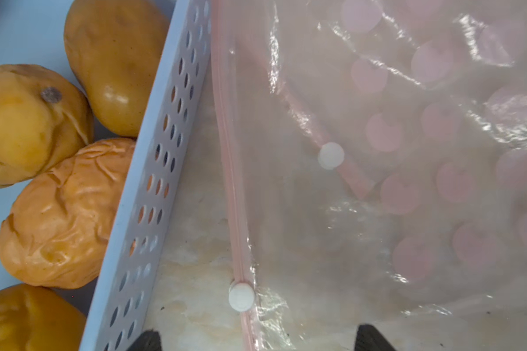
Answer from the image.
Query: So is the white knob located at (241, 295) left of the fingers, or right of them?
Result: For the white knob located at (241, 295), it's left.
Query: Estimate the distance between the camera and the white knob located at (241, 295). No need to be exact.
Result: The camera is 19 cm from the white knob located at (241, 295).
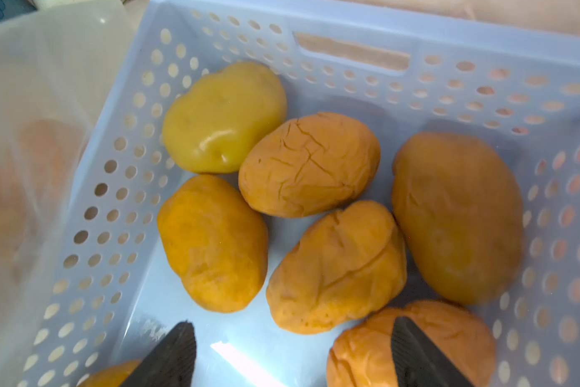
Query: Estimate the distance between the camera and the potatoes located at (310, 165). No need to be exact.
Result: The camera is 16 cm from the potatoes located at (310, 165).
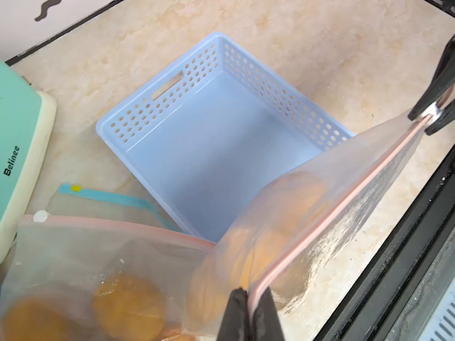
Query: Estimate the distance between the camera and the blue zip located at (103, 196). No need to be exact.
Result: The camera is 43 cm from the blue zip located at (103, 196).
